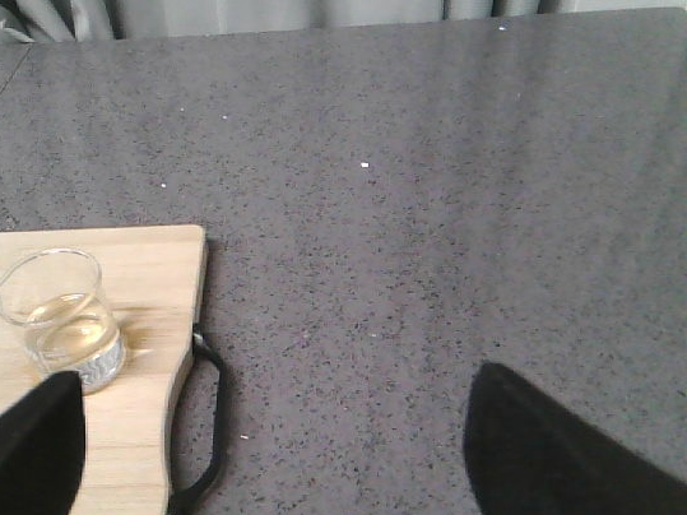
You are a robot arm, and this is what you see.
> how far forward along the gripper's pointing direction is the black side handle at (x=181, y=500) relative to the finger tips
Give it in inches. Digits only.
4.8
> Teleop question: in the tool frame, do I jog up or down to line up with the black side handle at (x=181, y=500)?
down
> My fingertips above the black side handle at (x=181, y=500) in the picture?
yes
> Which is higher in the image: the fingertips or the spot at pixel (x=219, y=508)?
the fingertips
